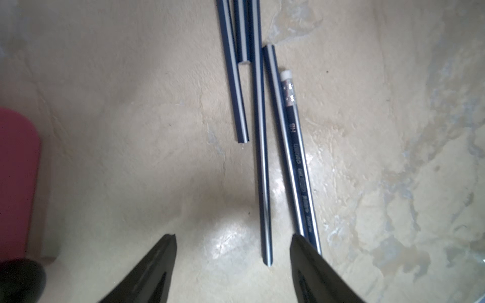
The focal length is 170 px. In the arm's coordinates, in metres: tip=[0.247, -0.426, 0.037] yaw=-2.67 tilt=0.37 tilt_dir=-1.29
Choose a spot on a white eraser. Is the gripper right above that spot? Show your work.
White eraser: at (285, 75)
Going straight down, the gripper lands at: (235, 226)
Error right in the picture ≈ 0.030 m
Error up in the picture ≈ 0.089 m
Picture right, in the arm's axes = (cos(yaw), sin(yaw)) = (cos(-2.67), sin(-2.67)) = (-0.891, -0.454)
Picture up, in the arm's axes = (-sin(yaw), cos(yaw)) = (0.454, -0.891)
Move = error right · picture right + error up · picture up = 0.030 · (-0.891, -0.454) + 0.089 · (0.454, -0.891) = (0.014, -0.093) m
New position = tip + move = (0.247, -0.426) + (0.014, -0.093) = (0.261, -0.519) m
Distance to move = √(0.014² + (-0.093)²) = 0.094 m
Lined up (within 0.02 m)? 0.094 ≥ 0.02, so no
